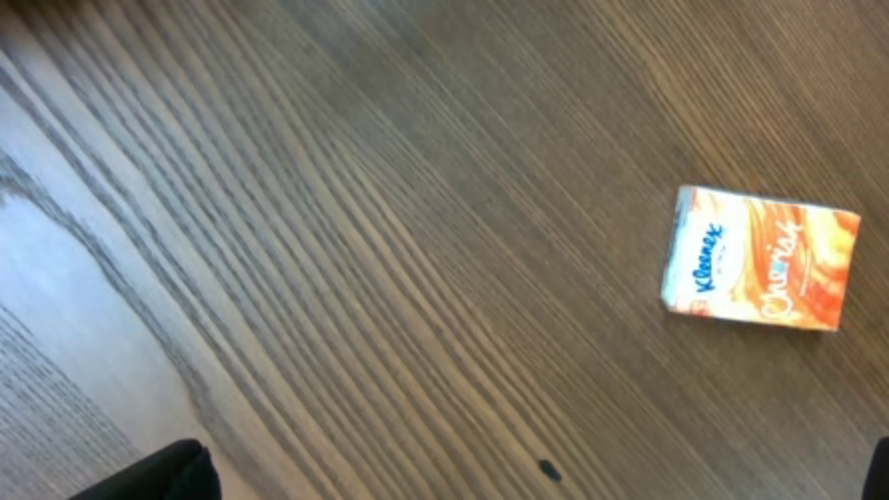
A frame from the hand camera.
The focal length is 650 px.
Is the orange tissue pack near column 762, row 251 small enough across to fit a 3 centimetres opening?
No.
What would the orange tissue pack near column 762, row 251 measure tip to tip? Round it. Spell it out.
Seven centimetres.
